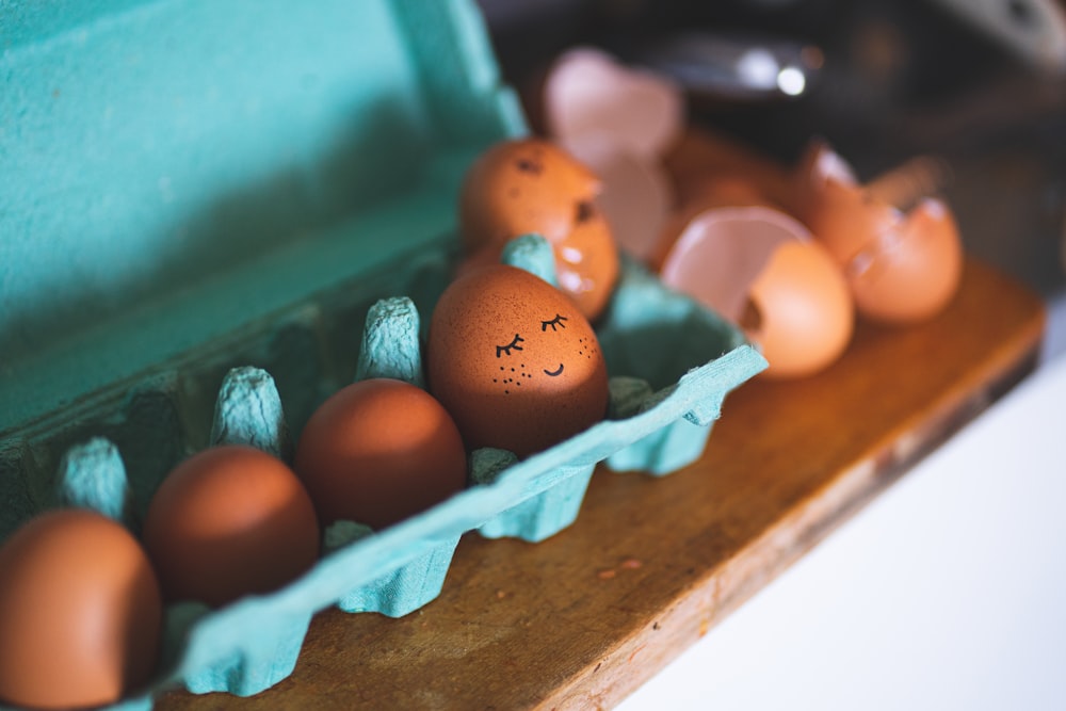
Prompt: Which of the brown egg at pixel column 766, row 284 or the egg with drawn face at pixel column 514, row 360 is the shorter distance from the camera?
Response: The egg with drawn face

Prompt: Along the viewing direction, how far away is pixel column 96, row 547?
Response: Approx. 0.284 m

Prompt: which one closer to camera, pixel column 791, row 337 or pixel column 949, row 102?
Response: Pixel column 791, row 337

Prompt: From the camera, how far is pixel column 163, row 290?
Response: Approx. 0.373 m

